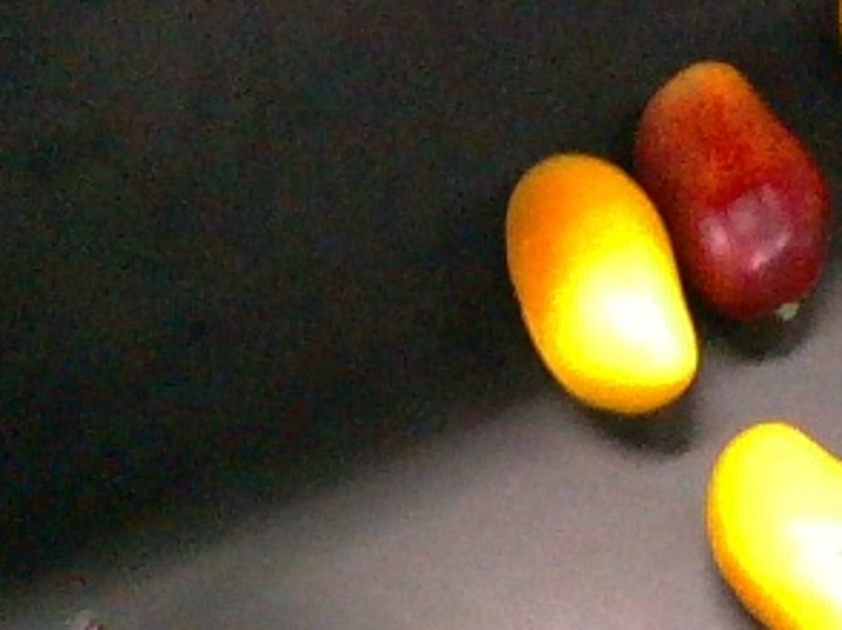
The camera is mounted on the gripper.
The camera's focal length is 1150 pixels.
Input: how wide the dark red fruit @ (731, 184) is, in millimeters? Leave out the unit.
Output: 61
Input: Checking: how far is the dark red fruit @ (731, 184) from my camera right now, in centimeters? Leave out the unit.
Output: 43.1
